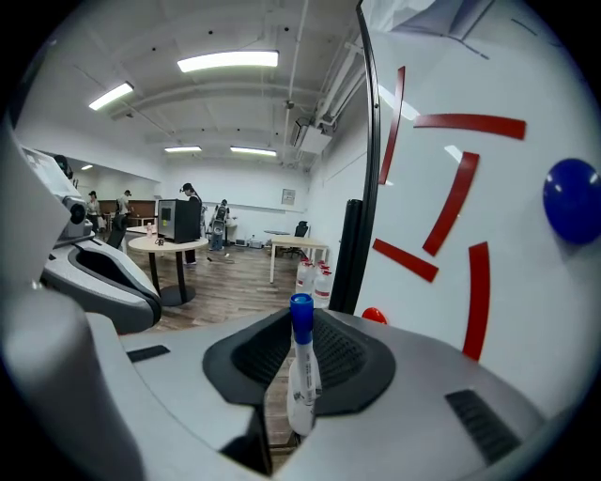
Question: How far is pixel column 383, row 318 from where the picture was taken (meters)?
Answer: About 0.09 m

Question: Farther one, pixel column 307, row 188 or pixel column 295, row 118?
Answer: Pixel column 307, row 188

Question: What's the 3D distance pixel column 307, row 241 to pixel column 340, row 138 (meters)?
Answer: About 2.24 m

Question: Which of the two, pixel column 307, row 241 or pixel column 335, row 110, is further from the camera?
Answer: Pixel column 307, row 241

